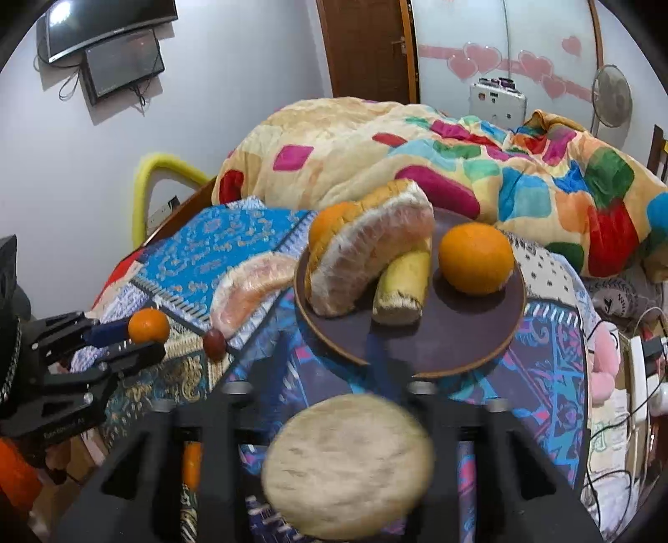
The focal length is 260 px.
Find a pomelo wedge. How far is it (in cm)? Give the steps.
Location: (368, 255)
Endpoints: (306, 298), (423, 191)
Span in pixels = sqrt((423 - 306)^2 + (298 - 191)^2) = 159 px
Real span: about 11.1 cm
Distance from the camera = focal length * real span / span in pixels = 260 * 11.1 / 159 = 18.2 cm
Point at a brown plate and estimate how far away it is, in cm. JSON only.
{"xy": [459, 334], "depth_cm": 16.3}
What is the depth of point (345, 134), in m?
0.577
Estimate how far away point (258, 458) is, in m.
0.128
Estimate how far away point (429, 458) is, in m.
0.054
